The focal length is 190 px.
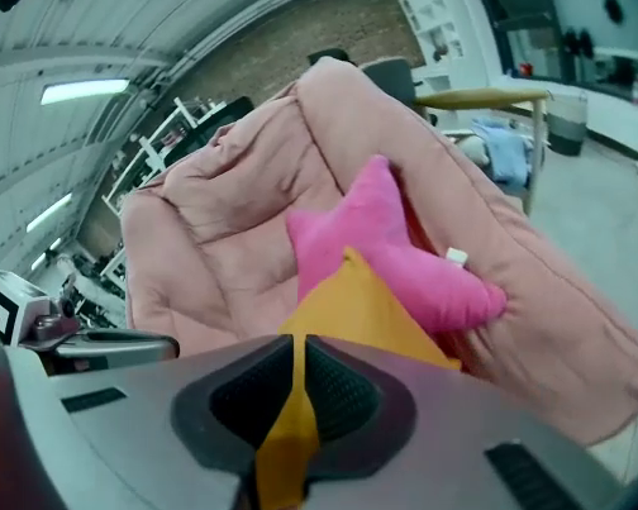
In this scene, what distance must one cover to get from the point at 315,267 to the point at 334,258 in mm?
37

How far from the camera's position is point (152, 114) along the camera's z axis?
2.19 m

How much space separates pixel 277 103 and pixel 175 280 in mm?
430

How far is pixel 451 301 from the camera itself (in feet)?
0.57

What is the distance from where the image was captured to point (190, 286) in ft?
1.10

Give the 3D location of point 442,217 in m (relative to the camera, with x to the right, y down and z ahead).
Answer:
(0.157, -0.046, 0.221)

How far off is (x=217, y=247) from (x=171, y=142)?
3.25 m

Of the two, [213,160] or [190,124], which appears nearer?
[213,160]

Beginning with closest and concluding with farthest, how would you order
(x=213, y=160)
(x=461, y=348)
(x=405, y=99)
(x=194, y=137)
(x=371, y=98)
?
(x=461, y=348) < (x=371, y=98) < (x=213, y=160) < (x=405, y=99) < (x=194, y=137)

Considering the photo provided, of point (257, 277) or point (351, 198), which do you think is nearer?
point (351, 198)

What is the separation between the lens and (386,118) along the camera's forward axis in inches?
9.71

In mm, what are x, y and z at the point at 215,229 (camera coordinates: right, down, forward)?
(-226, -55, 381)

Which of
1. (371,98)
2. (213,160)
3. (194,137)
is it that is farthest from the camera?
(194,137)

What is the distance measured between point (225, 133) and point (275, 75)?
10.015 ft

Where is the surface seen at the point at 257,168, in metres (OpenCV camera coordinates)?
(-0.122, -0.174, 0.350)

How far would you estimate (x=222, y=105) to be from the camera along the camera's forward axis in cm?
196.3

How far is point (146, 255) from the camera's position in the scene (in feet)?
0.99

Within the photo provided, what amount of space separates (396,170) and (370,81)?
0.18 meters

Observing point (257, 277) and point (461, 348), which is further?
point (257, 277)

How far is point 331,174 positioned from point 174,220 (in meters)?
0.37

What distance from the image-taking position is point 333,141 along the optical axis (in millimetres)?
326

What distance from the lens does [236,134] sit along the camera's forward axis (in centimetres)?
32.9

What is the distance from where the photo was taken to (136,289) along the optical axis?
27.5cm
